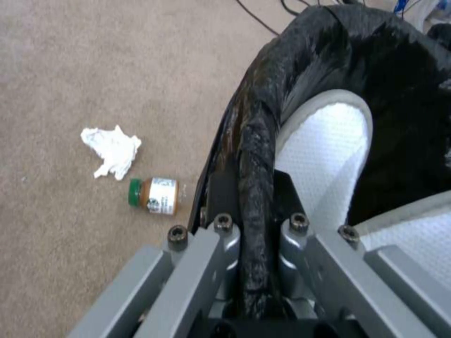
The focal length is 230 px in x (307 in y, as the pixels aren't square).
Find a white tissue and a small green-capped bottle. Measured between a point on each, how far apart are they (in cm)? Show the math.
White tissue: at (112, 149), depth: about 47.7 cm
Small green-capped bottle: at (155, 195), depth: about 43.2 cm
Difference in the image plane: about 12.3 cm
Depth difference = 47.7 - 43.2 = 4.5 cm
Total distance = sqrt(difference in the image plane^2 + depth difference^2) = sqrt(12.3^2 + 4.5^2) = 13.1 cm
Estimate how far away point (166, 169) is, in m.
0.52
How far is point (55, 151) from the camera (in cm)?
46.9
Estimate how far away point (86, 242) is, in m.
0.40
